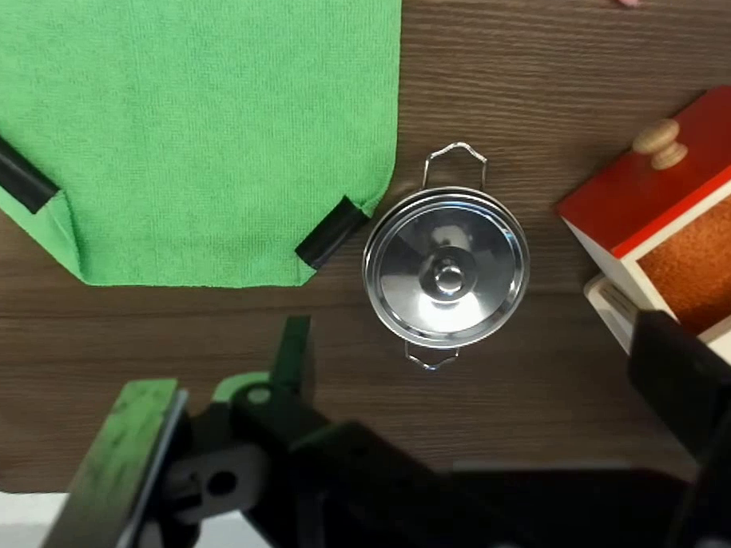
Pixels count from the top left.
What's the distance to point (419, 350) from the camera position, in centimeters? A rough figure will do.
Point (419, 350) sits about 41 centimeters away.
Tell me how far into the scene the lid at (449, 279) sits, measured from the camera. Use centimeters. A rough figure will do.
Roughly 37 centimeters.
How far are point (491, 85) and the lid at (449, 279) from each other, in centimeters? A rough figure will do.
My estimate is 12 centimeters.
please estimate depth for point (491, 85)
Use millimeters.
354 millimeters from the camera.
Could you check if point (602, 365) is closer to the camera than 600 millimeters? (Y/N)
Y
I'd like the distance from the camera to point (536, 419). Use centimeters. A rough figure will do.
Estimated at 44 centimeters.
